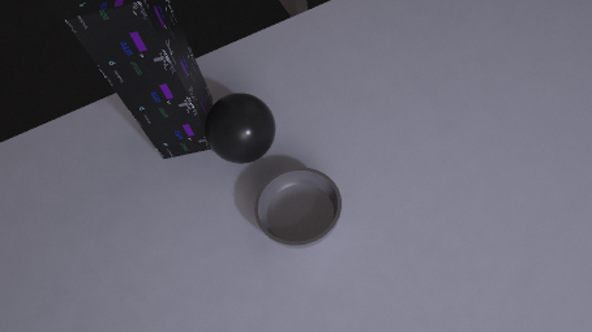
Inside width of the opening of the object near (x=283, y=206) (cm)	7 centimetres
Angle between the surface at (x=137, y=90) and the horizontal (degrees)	90°
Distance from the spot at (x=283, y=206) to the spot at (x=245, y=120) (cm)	8 centimetres
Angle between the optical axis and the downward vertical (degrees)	34°
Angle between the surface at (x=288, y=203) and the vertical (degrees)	90°
